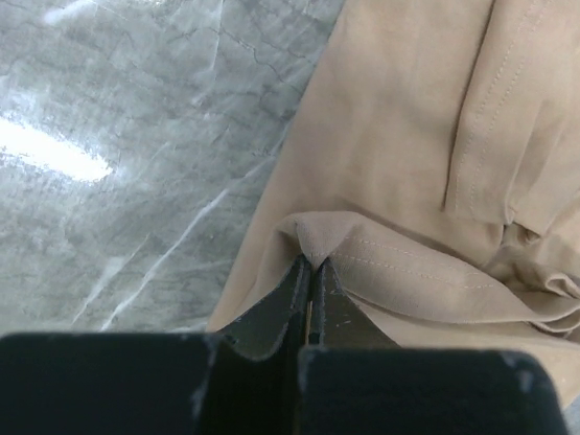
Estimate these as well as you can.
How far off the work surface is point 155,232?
0.0 cm.
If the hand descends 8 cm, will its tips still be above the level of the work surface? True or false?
False.
